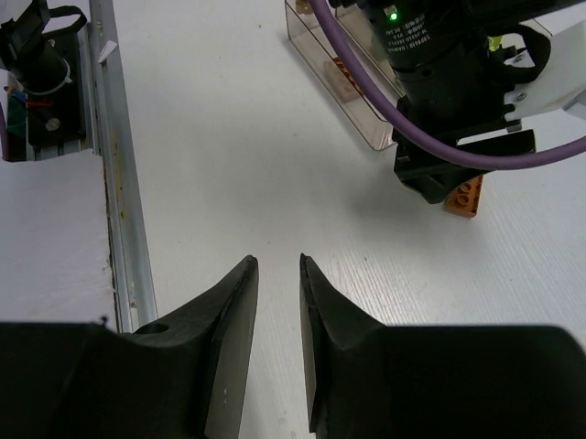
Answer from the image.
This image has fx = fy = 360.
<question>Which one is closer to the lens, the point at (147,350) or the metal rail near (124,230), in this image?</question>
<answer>The point at (147,350)</answer>
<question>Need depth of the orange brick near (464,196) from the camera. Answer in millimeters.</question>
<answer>About 399mm</answer>
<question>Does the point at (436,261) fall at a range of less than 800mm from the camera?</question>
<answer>Yes</answer>
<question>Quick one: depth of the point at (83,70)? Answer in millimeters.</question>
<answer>About 506mm</answer>
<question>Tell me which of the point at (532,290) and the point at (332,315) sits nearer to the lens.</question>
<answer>The point at (332,315)</answer>
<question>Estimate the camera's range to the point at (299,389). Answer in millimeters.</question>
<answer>About 346mm</answer>
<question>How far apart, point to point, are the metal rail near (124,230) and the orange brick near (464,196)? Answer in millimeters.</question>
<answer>About 393mm</answer>
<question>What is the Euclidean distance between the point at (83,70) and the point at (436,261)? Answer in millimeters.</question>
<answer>About 536mm</answer>
